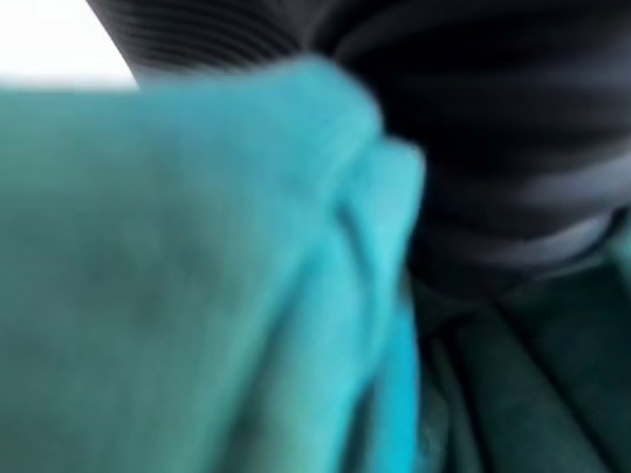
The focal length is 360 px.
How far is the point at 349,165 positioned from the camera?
50 millimetres

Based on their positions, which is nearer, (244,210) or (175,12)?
(244,210)

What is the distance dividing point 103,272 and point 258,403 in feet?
0.076

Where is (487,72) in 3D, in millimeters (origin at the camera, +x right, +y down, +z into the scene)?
(22, -21, 49)

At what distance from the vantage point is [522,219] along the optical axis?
0.058 metres

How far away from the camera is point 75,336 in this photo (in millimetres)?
38

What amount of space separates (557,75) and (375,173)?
0.077 feet

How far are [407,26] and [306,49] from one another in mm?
21

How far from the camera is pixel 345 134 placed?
0.166 ft

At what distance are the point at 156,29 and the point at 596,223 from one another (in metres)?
0.109

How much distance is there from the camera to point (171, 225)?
4.4 cm

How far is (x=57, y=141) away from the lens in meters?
0.044

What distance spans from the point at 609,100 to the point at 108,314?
2.50 inches

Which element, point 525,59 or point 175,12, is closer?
point 525,59

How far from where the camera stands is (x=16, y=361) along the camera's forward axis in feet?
0.116

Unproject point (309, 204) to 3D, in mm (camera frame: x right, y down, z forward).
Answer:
(-1, -4, 47)

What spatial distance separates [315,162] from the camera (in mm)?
48

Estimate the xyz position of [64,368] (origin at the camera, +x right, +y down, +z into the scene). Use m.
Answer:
(-0.026, 0.014, 0.036)

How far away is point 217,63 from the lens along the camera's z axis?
9.9cm

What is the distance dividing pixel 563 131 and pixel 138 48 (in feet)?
0.352

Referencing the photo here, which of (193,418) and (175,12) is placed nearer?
(193,418)
